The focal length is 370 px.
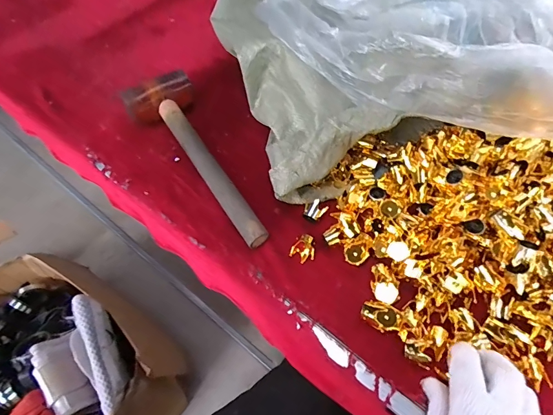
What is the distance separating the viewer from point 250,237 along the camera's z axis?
43.0 centimetres

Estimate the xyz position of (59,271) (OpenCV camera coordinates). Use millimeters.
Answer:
(-559, 164, 946)

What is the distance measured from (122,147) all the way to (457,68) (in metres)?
0.442

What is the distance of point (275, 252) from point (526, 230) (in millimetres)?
279

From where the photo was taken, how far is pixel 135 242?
49.91 inches

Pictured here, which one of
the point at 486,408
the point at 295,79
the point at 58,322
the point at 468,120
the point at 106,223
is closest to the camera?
the point at 486,408

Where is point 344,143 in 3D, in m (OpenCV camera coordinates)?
(0.081, -0.077, 0.441)

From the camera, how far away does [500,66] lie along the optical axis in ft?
1.269

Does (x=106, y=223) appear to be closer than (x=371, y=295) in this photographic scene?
No

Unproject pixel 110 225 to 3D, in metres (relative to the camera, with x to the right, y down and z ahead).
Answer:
(-0.573, 0.061, 1.262)

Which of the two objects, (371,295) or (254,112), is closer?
(371,295)

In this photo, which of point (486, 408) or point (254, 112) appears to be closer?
point (486, 408)

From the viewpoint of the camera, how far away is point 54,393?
2.176 feet

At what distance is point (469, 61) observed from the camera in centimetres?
38.1

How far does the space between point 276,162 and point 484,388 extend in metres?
0.311

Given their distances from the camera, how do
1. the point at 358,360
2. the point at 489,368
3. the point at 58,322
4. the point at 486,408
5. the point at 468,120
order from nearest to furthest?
the point at 486,408 < the point at 489,368 < the point at 358,360 < the point at 468,120 < the point at 58,322

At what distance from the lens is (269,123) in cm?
50.4

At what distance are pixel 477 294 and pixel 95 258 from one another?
124.3cm

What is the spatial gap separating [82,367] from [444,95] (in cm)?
72.6

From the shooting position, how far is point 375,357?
373 millimetres

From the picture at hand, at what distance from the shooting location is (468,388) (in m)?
0.304

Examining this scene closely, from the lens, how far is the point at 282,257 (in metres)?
0.433

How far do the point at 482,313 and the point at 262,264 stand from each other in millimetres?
243
